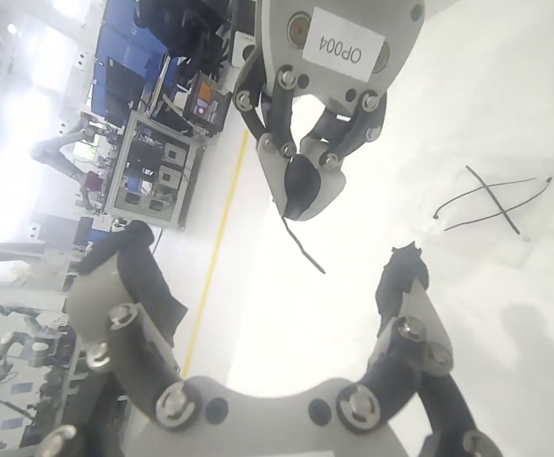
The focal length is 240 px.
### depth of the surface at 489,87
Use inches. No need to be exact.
12 inches.

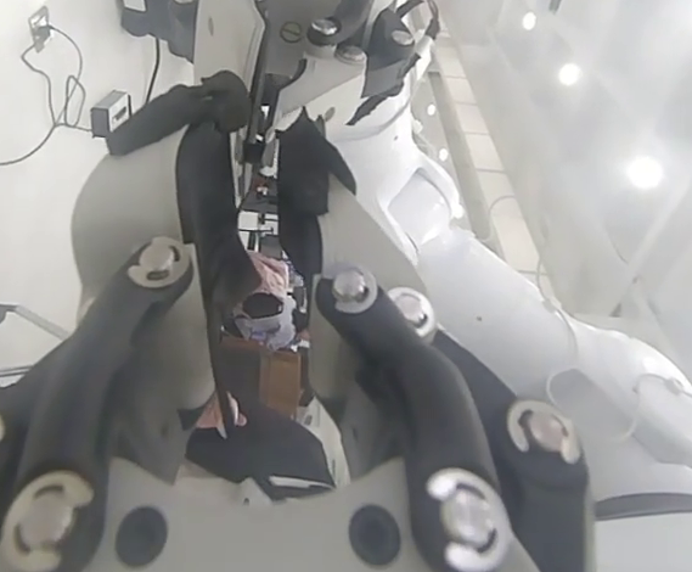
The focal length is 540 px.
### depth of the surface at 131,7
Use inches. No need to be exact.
78 inches.

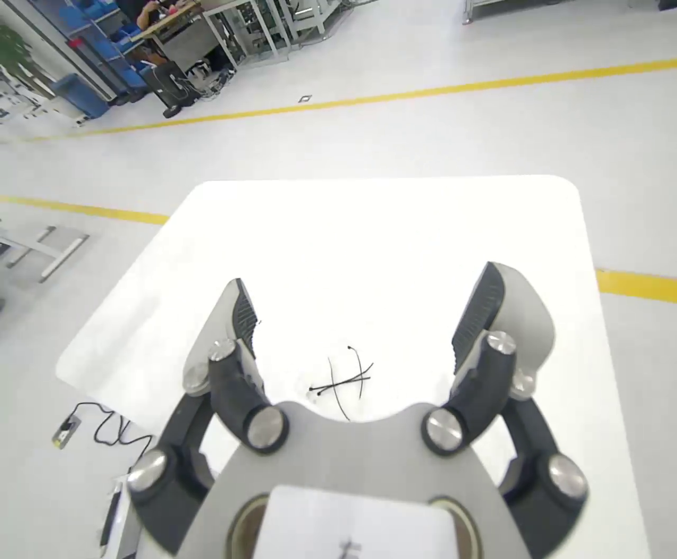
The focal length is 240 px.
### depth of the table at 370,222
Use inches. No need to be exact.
20 inches.

